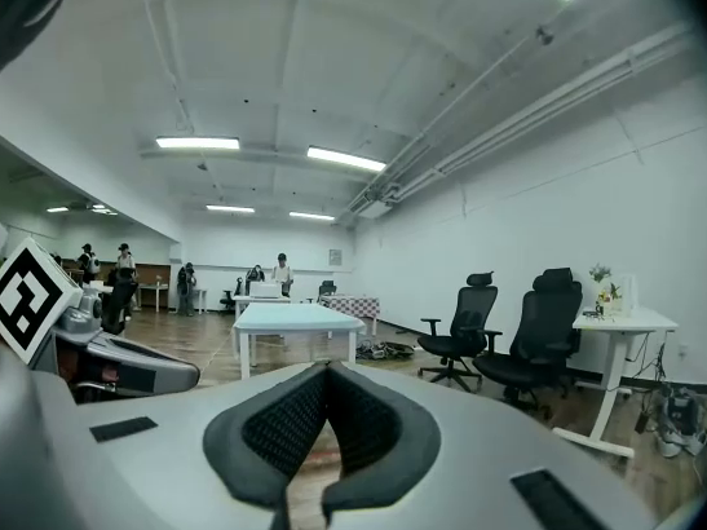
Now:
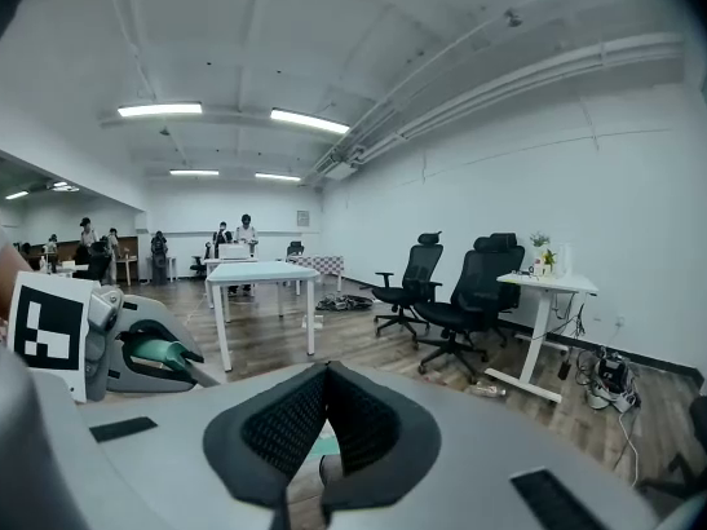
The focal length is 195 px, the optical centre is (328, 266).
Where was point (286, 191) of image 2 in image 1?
[319, 230]
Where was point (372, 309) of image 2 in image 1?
[414, 359]
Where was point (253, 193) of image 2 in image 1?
[287, 231]
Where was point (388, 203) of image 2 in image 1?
[426, 242]
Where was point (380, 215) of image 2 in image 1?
[418, 254]
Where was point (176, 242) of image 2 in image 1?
[208, 275]
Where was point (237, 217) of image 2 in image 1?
[272, 256]
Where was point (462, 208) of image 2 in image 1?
[509, 244]
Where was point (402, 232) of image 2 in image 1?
[447, 272]
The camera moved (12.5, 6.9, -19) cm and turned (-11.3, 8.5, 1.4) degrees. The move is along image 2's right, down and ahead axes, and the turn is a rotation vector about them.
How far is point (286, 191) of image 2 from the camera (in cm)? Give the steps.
In image 1: (319, 230)
Lens distortion: small
Corrected for the turn = (319, 230) rotated by (11.3, -8.5, -1.4) degrees = (287, 188)
Parallax in y = 188 - 191 = -3 px, too small to triangulate
Depth: about 614.0 cm
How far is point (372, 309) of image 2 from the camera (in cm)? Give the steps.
In image 1: (414, 359)
Lens distortion: too large to triangulate
Depth: about 289.5 cm
